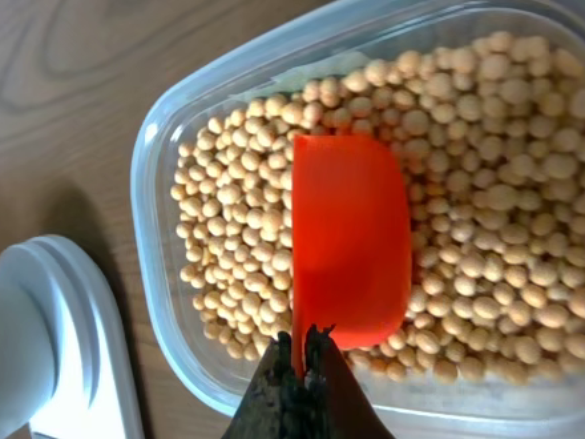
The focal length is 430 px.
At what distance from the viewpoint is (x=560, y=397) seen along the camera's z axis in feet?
0.34

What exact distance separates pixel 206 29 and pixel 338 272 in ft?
0.58

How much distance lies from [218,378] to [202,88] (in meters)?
0.10

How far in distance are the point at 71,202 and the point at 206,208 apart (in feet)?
0.73

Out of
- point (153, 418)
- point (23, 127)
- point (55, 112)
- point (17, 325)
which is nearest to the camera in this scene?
point (17, 325)

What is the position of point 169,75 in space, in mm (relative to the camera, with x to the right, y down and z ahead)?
(-72, -85, 252)

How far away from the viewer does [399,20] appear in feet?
0.35

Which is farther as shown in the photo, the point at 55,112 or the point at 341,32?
the point at 55,112

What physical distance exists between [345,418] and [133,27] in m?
0.27

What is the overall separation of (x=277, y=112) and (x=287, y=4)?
0.288 ft

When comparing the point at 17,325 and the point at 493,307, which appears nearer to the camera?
the point at 493,307

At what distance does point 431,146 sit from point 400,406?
77 millimetres

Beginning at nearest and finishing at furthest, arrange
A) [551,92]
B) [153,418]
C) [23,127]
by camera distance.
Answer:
[551,92], [153,418], [23,127]

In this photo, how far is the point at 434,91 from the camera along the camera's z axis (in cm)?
11.7

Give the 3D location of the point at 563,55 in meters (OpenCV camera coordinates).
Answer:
(0.062, -0.038, 0.099)

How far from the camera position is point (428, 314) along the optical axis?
129 millimetres

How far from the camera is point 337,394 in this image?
6.9 cm

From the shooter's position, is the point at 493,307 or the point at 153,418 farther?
the point at 153,418

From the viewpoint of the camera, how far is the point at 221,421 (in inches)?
10.24

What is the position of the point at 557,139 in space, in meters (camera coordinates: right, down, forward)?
(0.064, -0.019, 0.103)

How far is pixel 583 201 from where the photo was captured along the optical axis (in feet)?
0.34

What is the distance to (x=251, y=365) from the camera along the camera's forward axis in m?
0.16

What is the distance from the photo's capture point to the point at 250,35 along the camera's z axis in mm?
215
